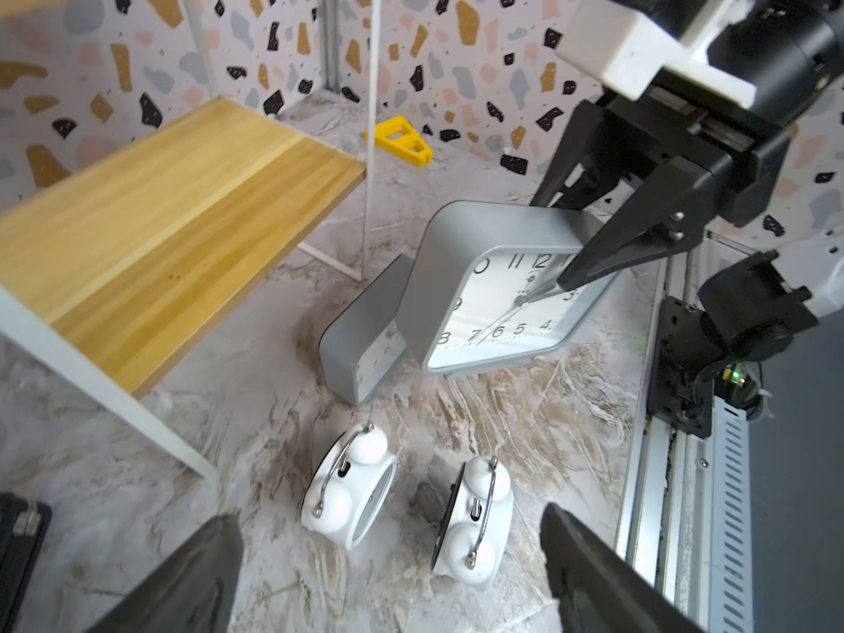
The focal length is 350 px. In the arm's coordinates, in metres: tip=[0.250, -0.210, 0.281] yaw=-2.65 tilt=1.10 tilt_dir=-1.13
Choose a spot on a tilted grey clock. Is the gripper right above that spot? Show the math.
Tilted grey clock: at (495, 306)
Going straight down, the gripper lands at: (363, 581)
Error right in the picture ≈ 0.075 m
Error up in the picture ≈ 0.134 m
Picture right, in the arm's axes = (cos(yaw), sin(yaw)) = (cos(-2.65), sin(-2.65)) = (-0.882, -0.472)
Picture up, in the arm's axes = (-sin(yaw), cos(yaw)) = (0.472, -0.882)
Move = error right × picture right + error up × picture up = 0.075 × (-0.882, -0.472) + 0.134 × (0.472, -0.882) = (-0.003, -0.154) m
New position = tip + move = (0.250, -0.210) + (-0.003, -0.154) = (0.247, -0.364) m
Distance to move = √((-0.003)² + (-0.154)²) = 0.154 m
Lined up (within 0.02 m)? 0.154 ≥ 0.02, so no
